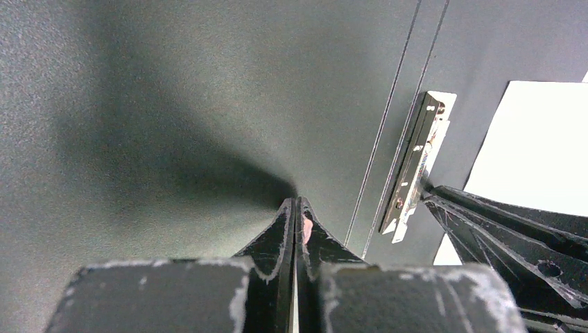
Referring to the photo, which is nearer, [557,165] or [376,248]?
[376,248]

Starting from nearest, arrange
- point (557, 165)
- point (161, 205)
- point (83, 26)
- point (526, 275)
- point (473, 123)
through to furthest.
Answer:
point (83, 26)
point (161, 205)
point (526, 275)
point (473, 123)
point (557, 165)

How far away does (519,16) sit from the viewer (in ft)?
0.603

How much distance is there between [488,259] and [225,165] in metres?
0.179

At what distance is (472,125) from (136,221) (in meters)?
0.215

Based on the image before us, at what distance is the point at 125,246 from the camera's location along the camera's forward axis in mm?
113

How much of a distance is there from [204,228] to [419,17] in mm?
139

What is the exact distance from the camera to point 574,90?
283 millimetres

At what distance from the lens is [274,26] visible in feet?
0.349

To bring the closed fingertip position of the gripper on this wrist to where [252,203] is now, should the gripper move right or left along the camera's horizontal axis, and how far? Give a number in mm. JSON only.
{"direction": "left", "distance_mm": 19}

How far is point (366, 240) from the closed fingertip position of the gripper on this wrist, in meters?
0.077

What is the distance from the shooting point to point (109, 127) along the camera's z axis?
0.092 meters

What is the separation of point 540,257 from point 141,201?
0.197 meters

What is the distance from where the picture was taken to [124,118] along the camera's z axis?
0.094m

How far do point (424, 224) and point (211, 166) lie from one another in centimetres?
18.7

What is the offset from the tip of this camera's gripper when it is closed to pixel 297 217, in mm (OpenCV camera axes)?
(1, 1, -34)

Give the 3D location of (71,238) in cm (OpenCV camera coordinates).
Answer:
(-7.7, 2.4, 10.1)

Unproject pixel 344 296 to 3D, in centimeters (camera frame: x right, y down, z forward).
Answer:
(0.5, 1.3, 3.1)

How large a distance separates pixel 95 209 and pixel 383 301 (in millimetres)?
105

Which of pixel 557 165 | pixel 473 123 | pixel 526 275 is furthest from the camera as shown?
pixel 557 165

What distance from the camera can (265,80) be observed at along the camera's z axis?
0.114 meters

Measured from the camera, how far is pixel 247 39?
0.339 ft

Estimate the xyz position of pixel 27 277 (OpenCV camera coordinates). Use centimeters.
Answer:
(-9.1, 3.7, 9.9)

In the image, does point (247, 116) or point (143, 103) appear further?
point (247, 116)

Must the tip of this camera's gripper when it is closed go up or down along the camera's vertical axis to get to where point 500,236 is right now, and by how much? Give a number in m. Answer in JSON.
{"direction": "down", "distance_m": 0.022}

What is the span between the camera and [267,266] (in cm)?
7.1
